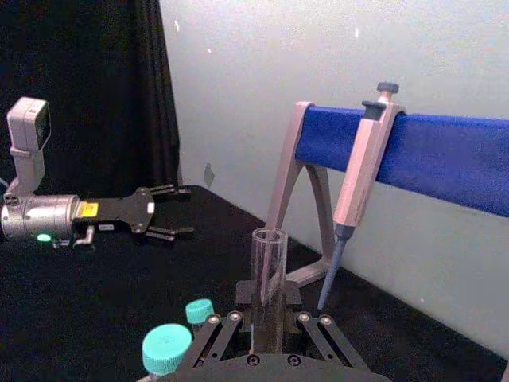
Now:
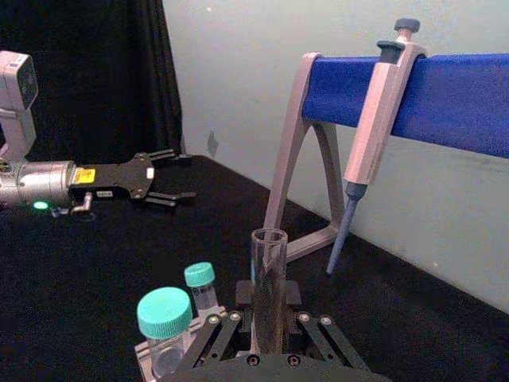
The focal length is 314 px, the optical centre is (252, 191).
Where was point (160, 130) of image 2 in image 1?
[157, 161]
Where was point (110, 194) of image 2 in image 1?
[112, 228]
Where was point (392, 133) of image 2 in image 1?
[377, 180]
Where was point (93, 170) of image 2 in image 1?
[96, 204]
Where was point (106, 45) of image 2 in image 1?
[110, 80]
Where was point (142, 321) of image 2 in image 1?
[147, 357]
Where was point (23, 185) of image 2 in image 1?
[29, 217]
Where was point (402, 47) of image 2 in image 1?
[384, 106]
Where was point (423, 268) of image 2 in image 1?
[411, 303]
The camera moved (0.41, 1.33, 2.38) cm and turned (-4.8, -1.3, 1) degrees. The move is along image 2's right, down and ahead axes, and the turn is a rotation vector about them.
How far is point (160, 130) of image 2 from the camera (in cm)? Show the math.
In image 1: (157, 161)
Lens distortion: small
Without the rotation = (157, 161) rotated by (4.8, 1.3, -1) degrees = (163, 136)
Parallax in y = 136 - 130 = 6 px, too small to triangulate
Estimated depth ≈ 99.3 cm
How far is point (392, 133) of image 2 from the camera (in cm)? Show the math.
In image 1: (377, 180)
Lens distortion: small
Without the rotation = (377, 180) rotated by (4.8, 1.3, -1) degrees = (386, 151)
Parallax in y = 151 - 133 = 18 px
Pixels from centre = 151 - 191 = -40 px
Depth = (focal length * move down - pixels from centre * move ahead) / parallax = (314 * 1.33 - (-40) * 2.38) / 18 = (417.62 - (-95.2)) / 18 = 512.82 / 18 = 28.5 cm
